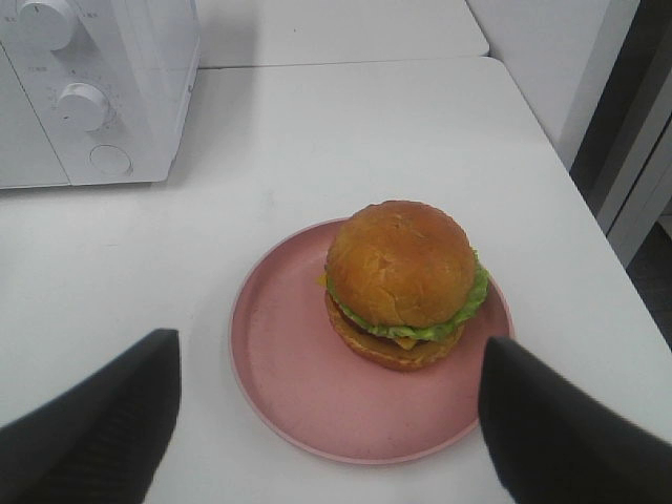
Operator: Relative to the gripper's current aim, how far over and up or down is the round pink plate near (279, 369)? Roughly is fine. Reply in plain English.
Robot: To point right at the round pink plate near (279, 369), I need to shift 0.04 m to the left and 0.15 m down.
Operator: tcp to the burger near (404, 279) along the approach axis, how far
Roughly is fine. Reply in plain English.
Robot: Projected onto the approach axis, the distance from the fingertips to the burger near (404, 279) comes to 0.18 m.
Operator: How far left or right should I steer the arm to line up with the burger near (404, 279)? Roughly is fine. Reply in plain English.
Robot: The lateral offset of the burger near (404, 279) from the gripper fingertips is 0.04 m to the right.
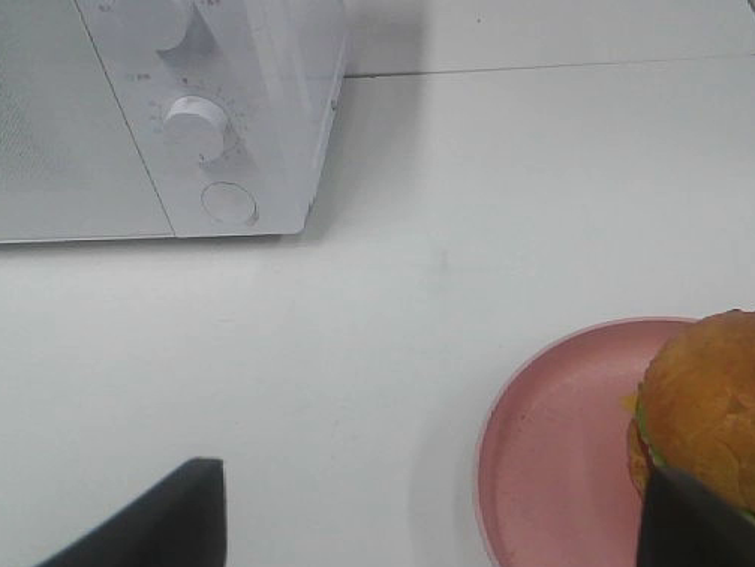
Operator: tcp to the round pink plate near (558, 483) along the approach axis, how far
Roughly is fine. Reply in plain English.
Robot: Projected onto the approach axis, the distance from the fingertips to the round pink plate near (558, 483) comes to 0.22 m.
Operator: How far left or right should I steer the arm to line up with the round pink plate near (558, 483)? Roughly is fine. Reply in plain English.
Robot: The lateral offset of the round pink plate near (558, 483) from the gripper fingertips is 0.06 m to the right.
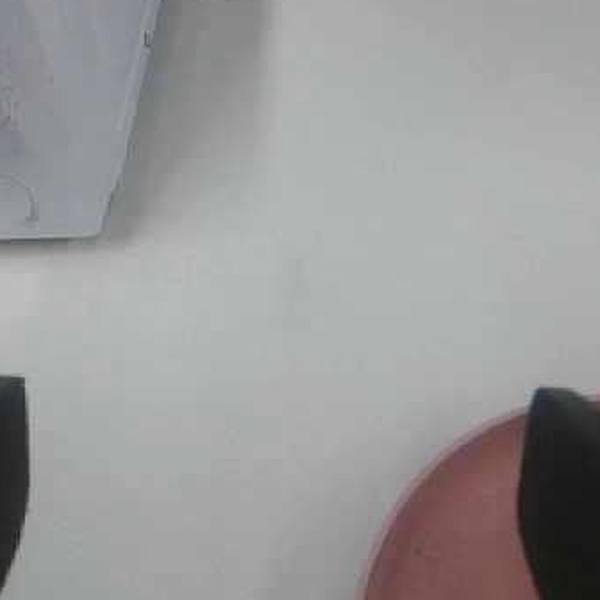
Operator: tcp to the pink plate near (452, 565) along the approach axis, how far
Roughly is fine. Reply in plain English.
Robot: Projected onto the approach axis, the distance from the fingertips to the pink plate near (452, 565) comes to 0.15 m.
Operator: How far left or right should I steer the arm to line up with the pink plate near (452, 565)? Roughly is fine. Reply in plain English.
Robot: The lateral offset of the pink plate near (452, 565) from the gripper fingertips is 0.06 m to the right.
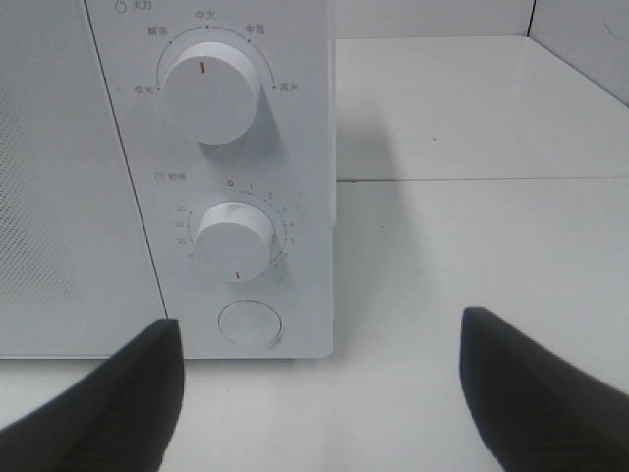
Operator: tcp to the round button near (248, 323) along the approach axis, how far
Roughly is fine. Reply in plain English.
Robot: Projected onto the approach axis, the distance from the fingertips to the round button near (248, 323) comes to 0.14 m.
Operator: How far left or right should I steer the arm to line up with the round button near (248, 323)? Roughly is fine. Reply in plain English.
Robot: The lateral offset of the round button near (248, 323) from the gripper fingertips is 0.04 m to the left.
